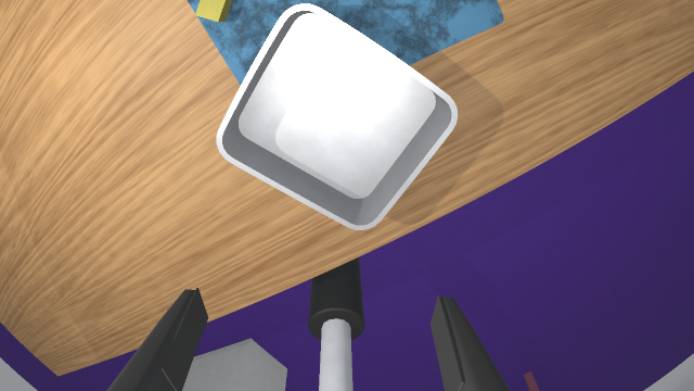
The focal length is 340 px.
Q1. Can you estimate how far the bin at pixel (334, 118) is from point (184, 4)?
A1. approx. 8.6 inches

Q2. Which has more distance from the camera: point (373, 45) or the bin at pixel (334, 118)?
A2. the bin at pixel (334, 118)

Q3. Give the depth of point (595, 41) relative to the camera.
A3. approx. 13.1 inches

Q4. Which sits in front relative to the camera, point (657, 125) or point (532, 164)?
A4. point (532, 164)

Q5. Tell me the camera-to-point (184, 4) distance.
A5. approx. 12.4 inches

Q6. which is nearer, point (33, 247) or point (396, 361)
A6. point (33, 247)

